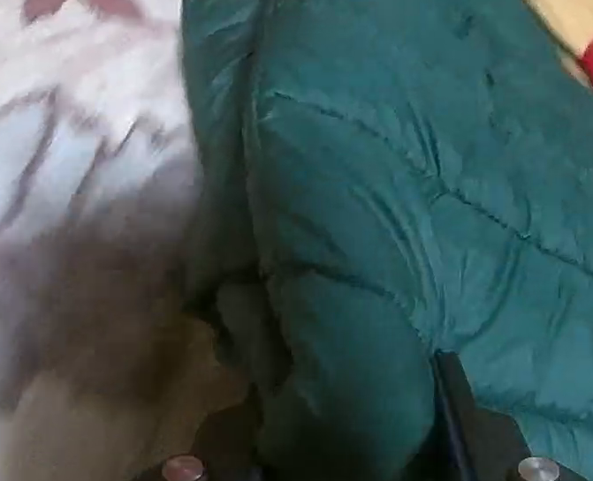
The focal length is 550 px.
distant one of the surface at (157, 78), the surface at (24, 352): the surface at (157, 78)
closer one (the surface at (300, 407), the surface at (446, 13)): the surface at (300, 407)
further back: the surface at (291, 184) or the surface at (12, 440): the surface at (12, 440)
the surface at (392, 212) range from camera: 11.8 cm
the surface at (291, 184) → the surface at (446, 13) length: 11.9 cm
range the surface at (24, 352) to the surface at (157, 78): 13.9 cm
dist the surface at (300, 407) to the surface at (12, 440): 10.9 cm
